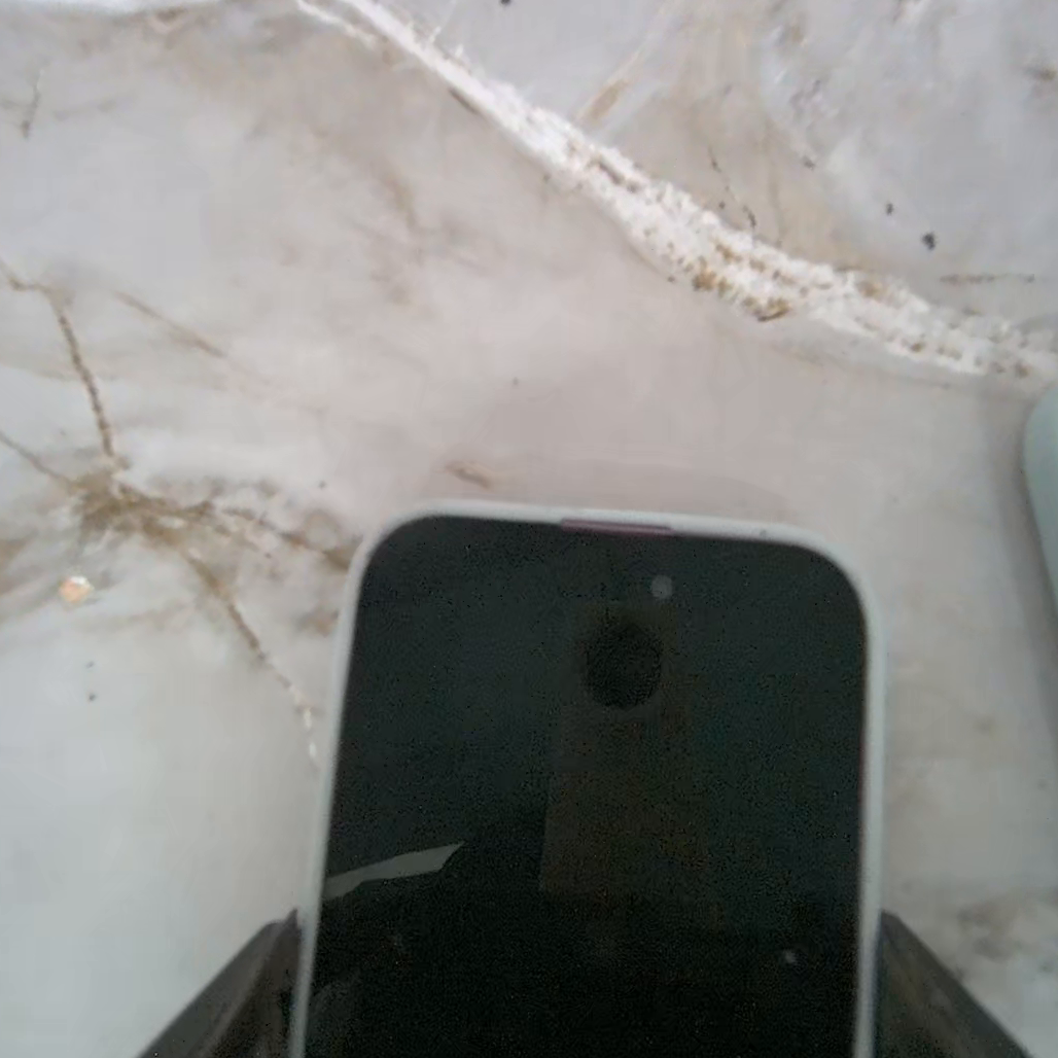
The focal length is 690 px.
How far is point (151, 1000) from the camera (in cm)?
10.3
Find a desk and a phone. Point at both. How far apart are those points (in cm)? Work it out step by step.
Desk: pixel (31, 269), depth ~ 12.3 cm
Phone: pixel (591, 763), depth ~ 8.7 cm
Difference across the image ~ 12.3 cm
Depth difference = 12.3 - 8.7 = 3.6 cm
Total distance = sqrt(difference across the image**2 + depth difference**2) = sqrt(12.3**2 + 3.6**2) = 12.8 cm
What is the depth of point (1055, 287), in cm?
10.9
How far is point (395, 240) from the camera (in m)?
0.119
